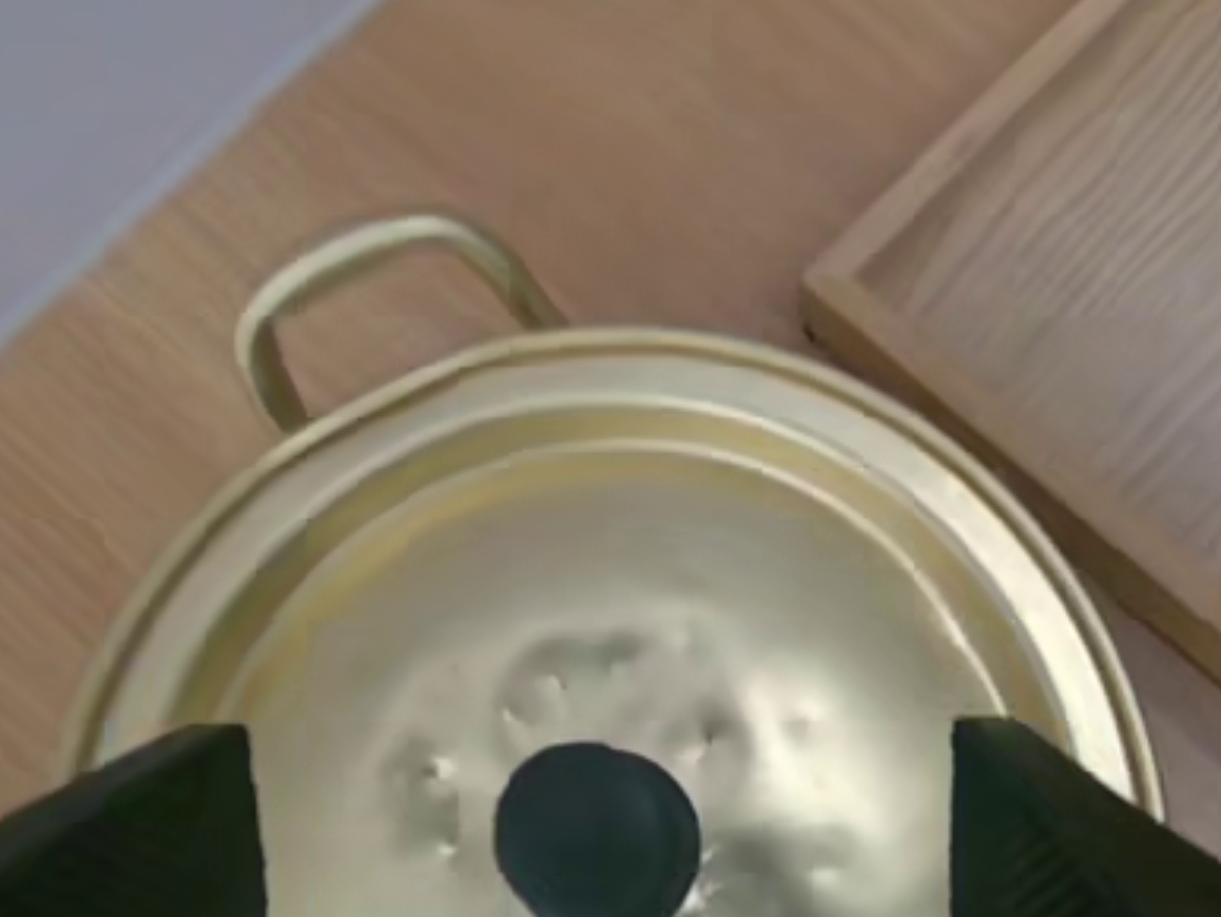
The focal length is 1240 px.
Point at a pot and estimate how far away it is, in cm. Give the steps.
Position in the image: (681, 548)
Opposite edges: (77, 720), (1140, 720)
Span in the image = 1140 - 77 = 1063 px
Physical span ~ 16.9 cm
Distance from the camera = focal length * physical span / span in the image = 1240 * 16.9 / 1063 = 19.7 cm
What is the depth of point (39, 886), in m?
0.085
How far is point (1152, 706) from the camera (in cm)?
26.2
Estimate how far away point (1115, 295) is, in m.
0.279
